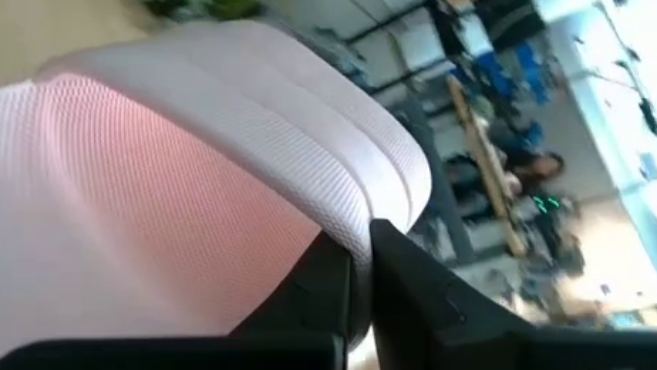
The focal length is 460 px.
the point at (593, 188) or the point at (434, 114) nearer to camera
point at (434, 114)
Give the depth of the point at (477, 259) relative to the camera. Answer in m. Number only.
3.08
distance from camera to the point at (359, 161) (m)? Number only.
0.11
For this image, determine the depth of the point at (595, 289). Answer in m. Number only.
4.03
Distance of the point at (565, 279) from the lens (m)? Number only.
4.10
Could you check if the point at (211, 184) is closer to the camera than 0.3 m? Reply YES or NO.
YES.
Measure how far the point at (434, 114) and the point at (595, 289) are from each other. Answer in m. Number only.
2.20
